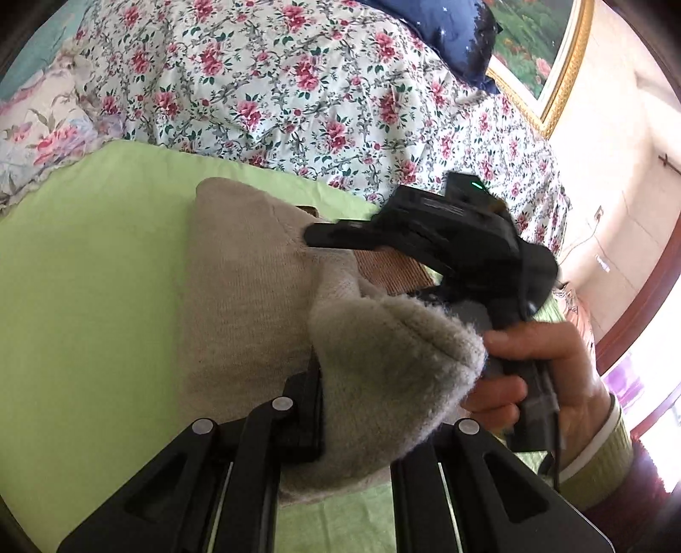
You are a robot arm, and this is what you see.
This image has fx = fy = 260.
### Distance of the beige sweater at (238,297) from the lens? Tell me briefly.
15.4 centimetres from the camera.

